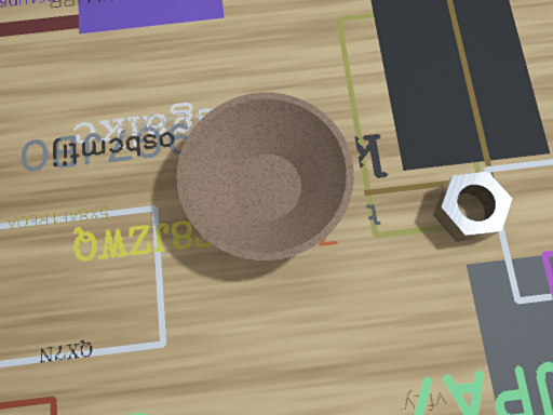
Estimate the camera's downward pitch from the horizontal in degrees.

74

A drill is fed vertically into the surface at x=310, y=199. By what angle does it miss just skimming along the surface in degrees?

46

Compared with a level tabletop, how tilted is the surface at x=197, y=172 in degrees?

48

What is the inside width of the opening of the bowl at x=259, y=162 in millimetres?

83

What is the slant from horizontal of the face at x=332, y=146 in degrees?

51

